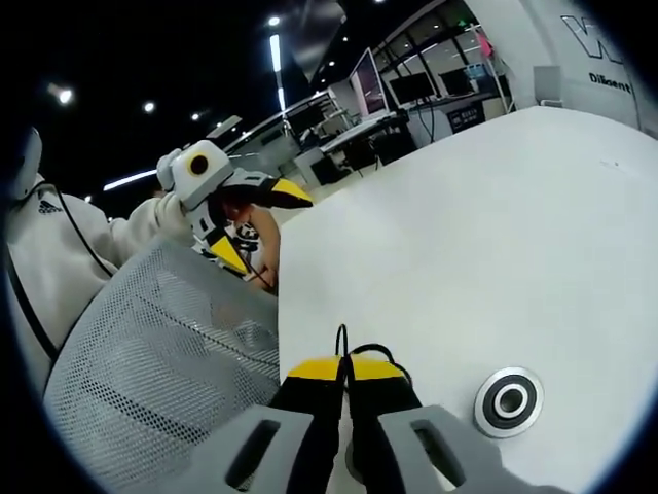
range to the point at 246,176 (centimeters) = 24
range to the point at 307,133 (centimeters) = 339
range to the point at 433,79 (centimeters) = 268
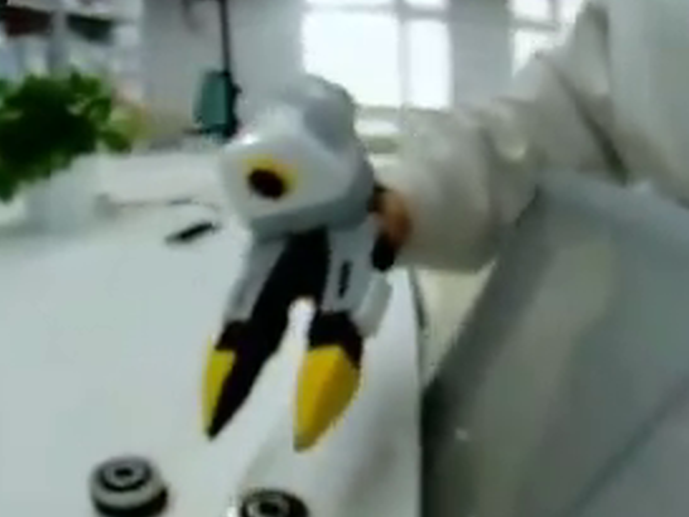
range to the point at 445,419 (centimeters) = 37
range to the potted plant @ 34,124 (centimeters) = 76
range to the point at 66,258 (centimeters) = 68
